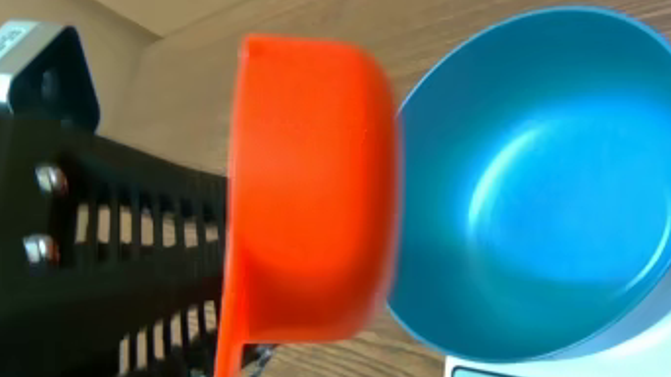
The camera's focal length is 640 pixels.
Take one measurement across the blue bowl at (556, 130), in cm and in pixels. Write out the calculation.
Physical size ≈ 16.0 cm
Edges: (544, 356), (559, 9)
Size in pixels = √((559 - 544)² + (356 - 9)²) = 347 px
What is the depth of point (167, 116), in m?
0.86
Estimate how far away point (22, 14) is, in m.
0.90
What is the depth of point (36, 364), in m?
0.12
